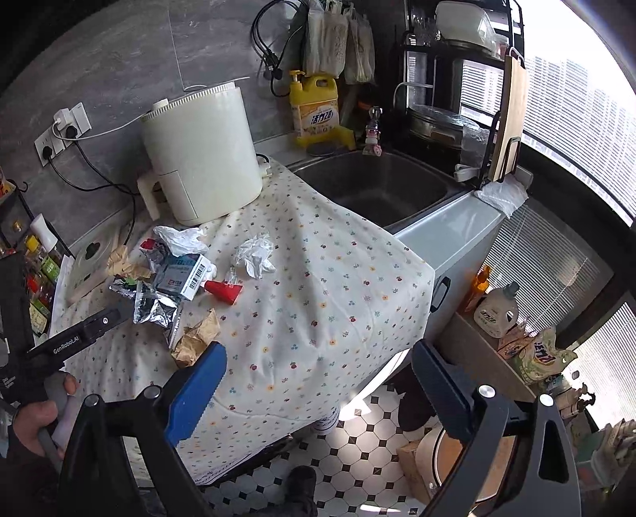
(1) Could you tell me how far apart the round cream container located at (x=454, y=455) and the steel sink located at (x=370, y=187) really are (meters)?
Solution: Taking depth into account, the round cream container located at (x=454, y=455) and the steel sink located at (x=370, y=187) are 0.815 m apart.
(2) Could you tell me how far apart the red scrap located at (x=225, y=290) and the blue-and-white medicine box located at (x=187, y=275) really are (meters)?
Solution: Taking depth into account, the red scrap located at (x=225, y=290) and the blue-and-white medicine box located at (x=187, y=275) are 0.058 m apart.
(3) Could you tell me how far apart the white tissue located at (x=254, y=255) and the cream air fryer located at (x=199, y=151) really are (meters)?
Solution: Taking depth into account, the white tissue located at (x=254, y=255) and the cream air fryer located at (x=199, y=151) are 0.209 m apart.
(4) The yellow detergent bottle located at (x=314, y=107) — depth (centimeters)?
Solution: From the lens, the yellow detergent bottle located at (x=314, y=107) is about 56.0 cm away.
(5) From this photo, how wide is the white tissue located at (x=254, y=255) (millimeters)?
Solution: To grasp the white tissue located at (x=254, y=255), the gripper must open about 61 mm.
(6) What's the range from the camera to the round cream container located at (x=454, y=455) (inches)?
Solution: From where the picture was taken, the round cream container located at (x=454, y=455) is about 17.6 in away.
